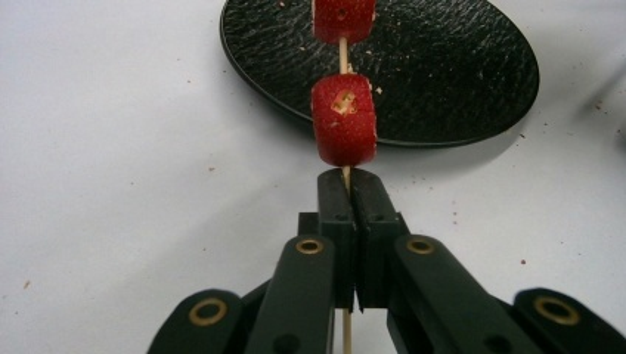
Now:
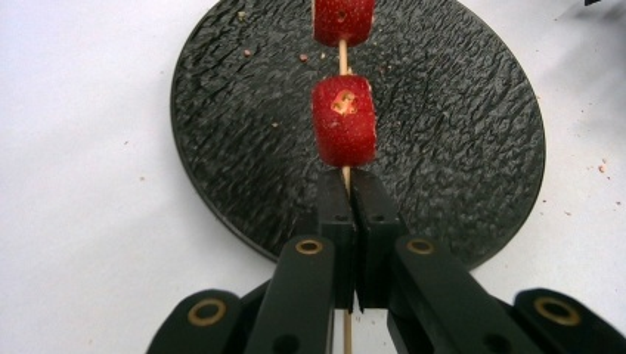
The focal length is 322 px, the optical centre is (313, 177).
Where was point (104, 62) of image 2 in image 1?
[166, 13]
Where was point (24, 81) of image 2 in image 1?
[104, 20]
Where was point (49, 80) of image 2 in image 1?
[123, 20]
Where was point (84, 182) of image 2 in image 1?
[141, 81]
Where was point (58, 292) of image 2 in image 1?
[110, 149]
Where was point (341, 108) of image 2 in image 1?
moved
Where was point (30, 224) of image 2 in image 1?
[94, 104]
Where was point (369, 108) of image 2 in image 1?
on the gripper
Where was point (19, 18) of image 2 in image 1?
out of view
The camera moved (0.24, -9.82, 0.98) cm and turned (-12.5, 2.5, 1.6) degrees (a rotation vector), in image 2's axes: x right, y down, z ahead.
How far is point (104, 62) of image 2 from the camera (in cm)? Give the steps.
Match in image 1: (166, 13)
Lens distortion: small
With the camera's turn undone = (166, 13) rotated by (12.5, -2.5, -1.6) degrees = (118, -89)
Parallax in y = -89 − 62 = -151 px
Pixels from centre = -89 − 177 = -266 px
Depth = (focal length × move down − pixels from centre × move ahead) ÷ parallax = (322 × (-9.82) − (-266) × 0.98) ÷ (-151) = (-3162.04 − (-260.68)) ÷ (-151) = -2901.36 ÷ (-151) = 19.2 cm
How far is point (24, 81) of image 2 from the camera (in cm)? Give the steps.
Match in image 1: (104, 20)
Lens distortion: small
With the camera's turn undone = (104, 20) rotated by (12.5, -2.5, -1.6) degrees = (44, -79)
Parallax in y = -79 − 81 = -160 px
Pixels from centre = -79 − 177 = -256 px
Depth = (focal length × move down − pixels from centre × move ahead) ÷ parallax = (322 × (-9.82) − (-256) × 0.98) ÷ (-160) = (-3162.04 − (-250.88)) ÷ (-160) = -2911.16 ÷ (-160) = 18.2 cm
